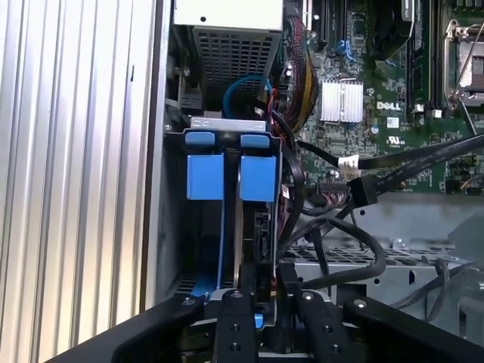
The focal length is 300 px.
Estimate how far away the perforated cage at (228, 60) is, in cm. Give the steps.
True size: about 4.9 cm
Endpoints: (201, 59), (272, 63)
Apparent size = sqrt((272 - 201)^2 + (63 - 59)^2) = 71 px
Depth = focal length * true size / apparent size = 300 * 4.9 / 71 = 20.7 cm
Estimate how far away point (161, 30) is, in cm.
16.3
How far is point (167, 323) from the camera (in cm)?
9.8
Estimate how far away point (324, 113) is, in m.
0.31
